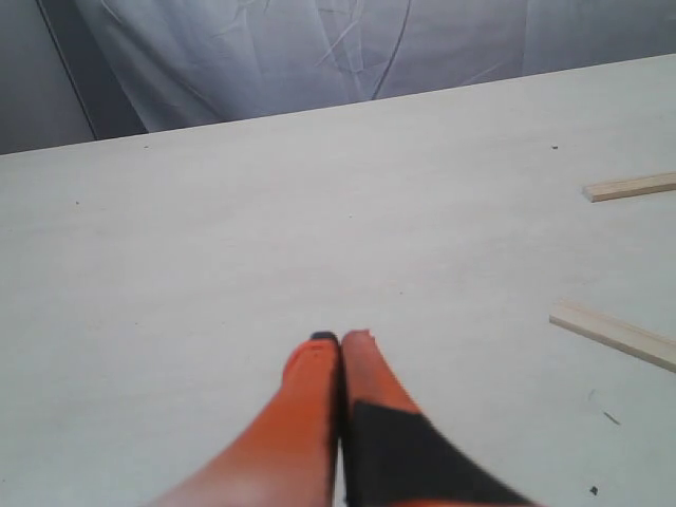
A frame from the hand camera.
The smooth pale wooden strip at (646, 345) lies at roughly 31.5 cm from the camera.
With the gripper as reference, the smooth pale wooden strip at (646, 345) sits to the right.
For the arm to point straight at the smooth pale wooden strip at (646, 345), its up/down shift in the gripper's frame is 10.4 cm down.
